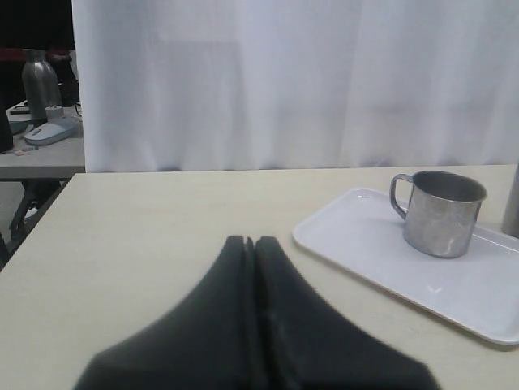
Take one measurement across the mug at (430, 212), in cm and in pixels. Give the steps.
Actual size ≈ 10.7 cm
Edge pixels: (418, 249), (444, 172)
Size in pixels = √((444 − 418)² + (249 − 172)²) = 81 px
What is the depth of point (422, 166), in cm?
74.3
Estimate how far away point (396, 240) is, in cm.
52.2
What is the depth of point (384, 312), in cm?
41.0
